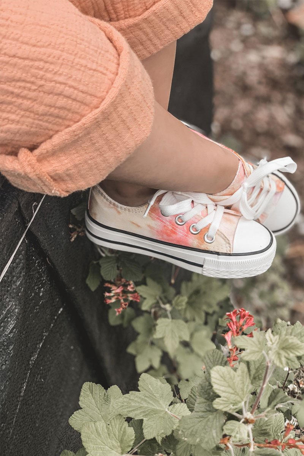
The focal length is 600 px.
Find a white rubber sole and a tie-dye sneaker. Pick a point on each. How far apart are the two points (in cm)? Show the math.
White rubber sole: at (183, 254), depth ≈ 57.6 cm
Tie-dye sneaker: at (182, 233), depth ≈ 56.2 cm
Difference in the image plane ≈ 2.1 cm
Depth difference = 57.6 − 56.2 = 1.4 cm
Distance = √(difference in the image plane² + depth difference²) = √(2.1² + 1.4²) = 2.5 cm
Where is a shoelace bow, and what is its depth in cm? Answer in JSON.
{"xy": [258, 187], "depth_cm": 58.2}
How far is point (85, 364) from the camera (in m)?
0.665
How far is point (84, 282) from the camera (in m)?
0.612
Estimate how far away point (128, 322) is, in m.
0.672
